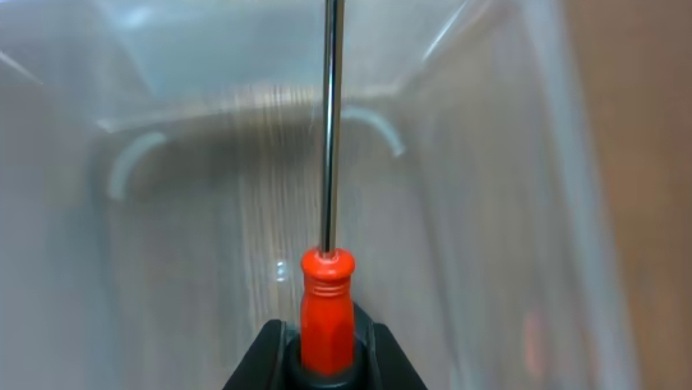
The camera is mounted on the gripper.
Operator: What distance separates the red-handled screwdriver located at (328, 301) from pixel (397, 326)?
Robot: Roughly 145 mm
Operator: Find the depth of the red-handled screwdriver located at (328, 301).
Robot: Roughly 78 mm
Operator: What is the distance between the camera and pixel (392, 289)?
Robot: Roughly 212 mm
